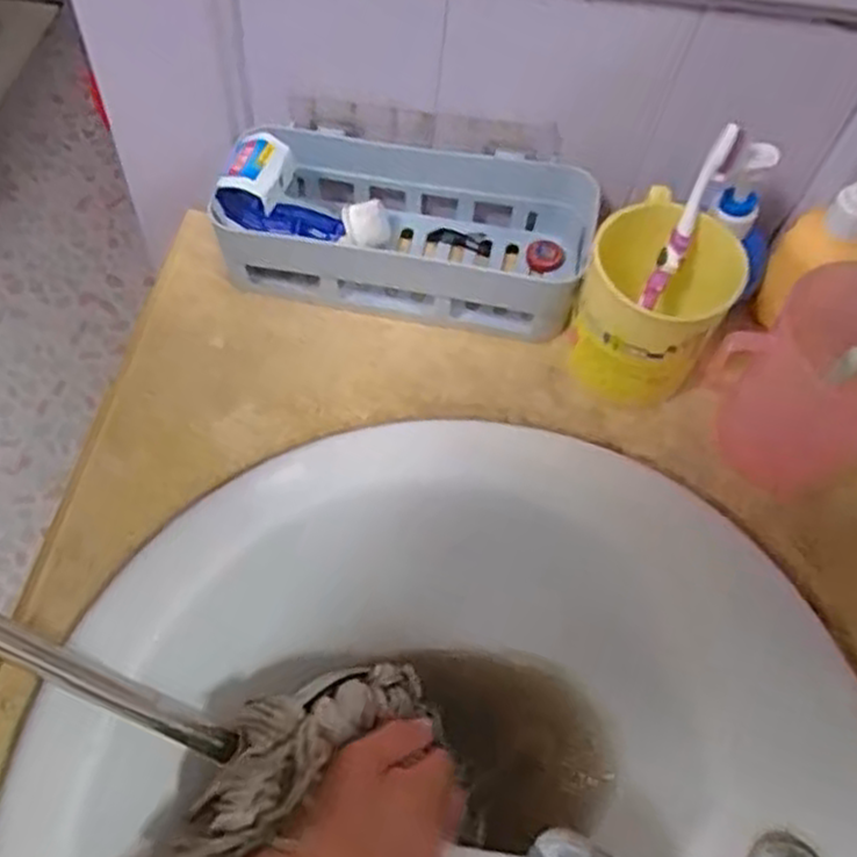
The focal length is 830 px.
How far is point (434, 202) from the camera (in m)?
0.531
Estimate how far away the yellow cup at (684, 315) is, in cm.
51.6
